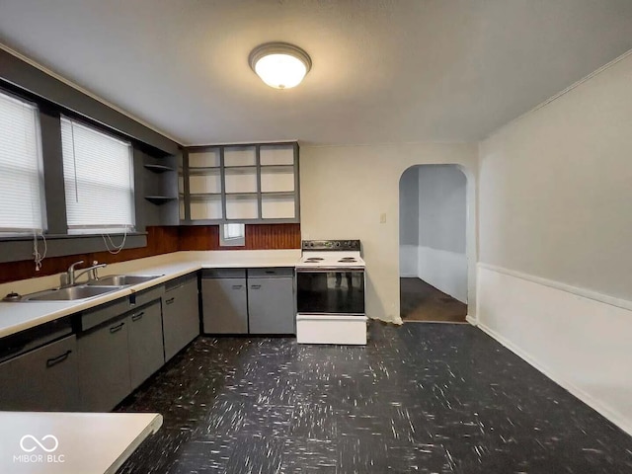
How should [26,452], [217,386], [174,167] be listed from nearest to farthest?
[26,452] < [217,386] < [174,167]

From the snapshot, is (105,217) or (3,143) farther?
(105,217)

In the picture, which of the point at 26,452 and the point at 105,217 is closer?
the point at 26,452

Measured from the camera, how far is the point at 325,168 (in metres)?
3.62

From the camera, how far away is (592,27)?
1.47 meters

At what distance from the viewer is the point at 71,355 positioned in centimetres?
158

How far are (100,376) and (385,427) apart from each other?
1823 mm

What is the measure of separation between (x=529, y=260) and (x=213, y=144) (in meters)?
3.54

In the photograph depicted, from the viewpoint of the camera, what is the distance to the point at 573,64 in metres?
1.80

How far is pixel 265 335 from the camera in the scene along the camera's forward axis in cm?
323

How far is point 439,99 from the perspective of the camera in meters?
2.27

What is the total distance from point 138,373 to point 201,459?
91 cm

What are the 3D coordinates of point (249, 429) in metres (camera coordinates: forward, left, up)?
(1.80, 0.42, -1.22)

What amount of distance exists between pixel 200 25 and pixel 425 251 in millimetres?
5735

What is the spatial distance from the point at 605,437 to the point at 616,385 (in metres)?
0.33

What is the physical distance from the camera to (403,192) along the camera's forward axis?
650 cm

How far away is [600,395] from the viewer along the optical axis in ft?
6.19

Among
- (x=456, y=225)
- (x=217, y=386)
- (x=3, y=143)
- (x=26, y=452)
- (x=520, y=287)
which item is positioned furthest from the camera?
(x=456, y=225)

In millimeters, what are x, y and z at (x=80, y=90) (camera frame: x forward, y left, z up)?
(2027, 1686, 1050)

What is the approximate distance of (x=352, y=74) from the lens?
1.88 m

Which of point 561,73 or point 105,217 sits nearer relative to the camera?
point 561,73

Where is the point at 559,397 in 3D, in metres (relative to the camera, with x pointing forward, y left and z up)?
(2.05, -1.76, -1.16)

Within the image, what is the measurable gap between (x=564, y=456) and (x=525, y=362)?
3.69ft
